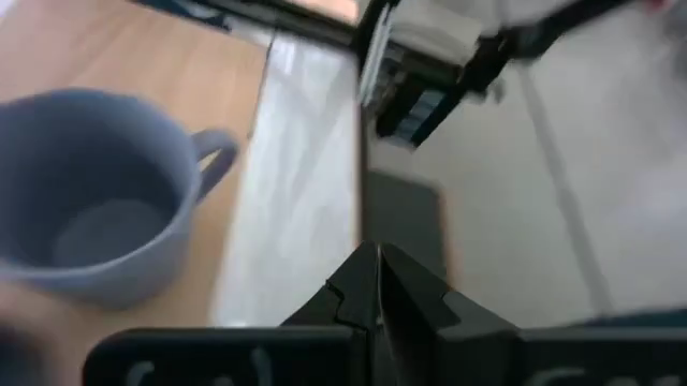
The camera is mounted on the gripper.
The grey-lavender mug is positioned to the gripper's left.
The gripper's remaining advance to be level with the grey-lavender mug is 4.2 inches.
